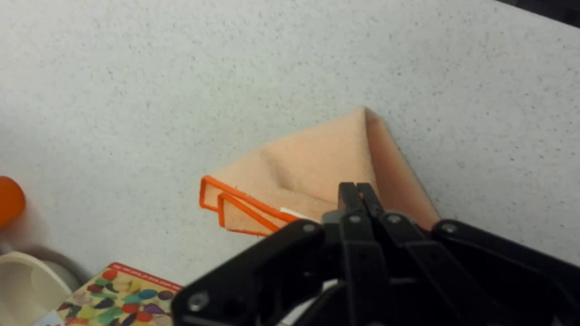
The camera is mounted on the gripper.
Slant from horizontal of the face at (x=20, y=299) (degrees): 41
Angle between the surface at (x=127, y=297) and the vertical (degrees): 1
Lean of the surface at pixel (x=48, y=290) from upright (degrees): 83
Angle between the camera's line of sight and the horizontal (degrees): 68
